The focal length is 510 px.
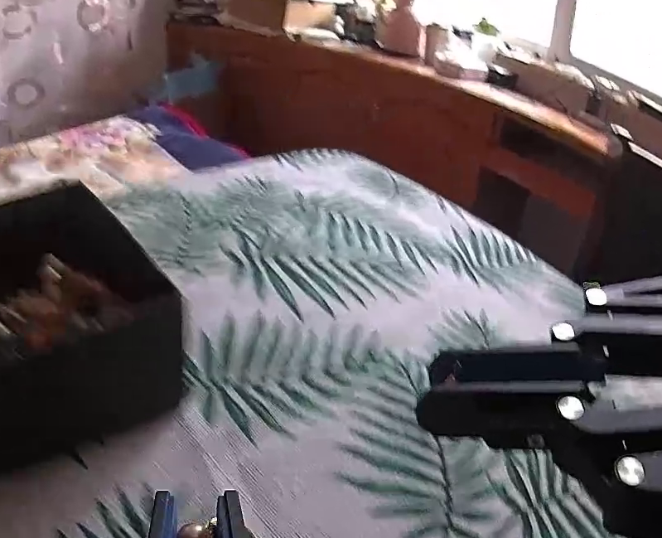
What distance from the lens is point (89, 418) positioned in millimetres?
166

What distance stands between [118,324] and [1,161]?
1.245 meters

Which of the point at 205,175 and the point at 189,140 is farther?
the point at 189,140

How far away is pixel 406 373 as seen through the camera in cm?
24.6

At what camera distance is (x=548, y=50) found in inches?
60.06

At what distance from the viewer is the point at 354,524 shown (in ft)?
0.559

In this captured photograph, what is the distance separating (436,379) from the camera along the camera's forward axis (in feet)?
0.542

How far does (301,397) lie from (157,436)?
0.216 ft

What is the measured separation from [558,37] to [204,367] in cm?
175.3

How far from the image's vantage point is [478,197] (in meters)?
1.394

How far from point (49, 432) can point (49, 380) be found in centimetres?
2.6

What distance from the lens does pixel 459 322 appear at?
292 millimetres

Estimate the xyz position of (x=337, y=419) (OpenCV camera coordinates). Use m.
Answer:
(0.004, 0.063, 0.212)

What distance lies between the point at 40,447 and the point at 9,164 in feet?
3.954

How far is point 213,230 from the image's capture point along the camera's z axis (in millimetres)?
330

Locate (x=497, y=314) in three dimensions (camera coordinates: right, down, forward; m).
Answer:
(0.105, 0.024, 0.308)

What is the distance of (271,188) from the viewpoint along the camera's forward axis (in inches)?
15.73

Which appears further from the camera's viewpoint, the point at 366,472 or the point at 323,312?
the point at 323,312

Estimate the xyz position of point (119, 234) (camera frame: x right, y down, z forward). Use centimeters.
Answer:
(-9.0, -1.7, 20.8)

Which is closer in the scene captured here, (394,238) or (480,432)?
(480,432)

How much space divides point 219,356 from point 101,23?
2.074 m

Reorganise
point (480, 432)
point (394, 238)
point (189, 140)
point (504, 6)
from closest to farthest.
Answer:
point (480, 432), point (394, 238), point (189, 140), point (504, 6)

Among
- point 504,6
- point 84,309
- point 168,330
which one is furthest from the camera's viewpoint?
point 504,6
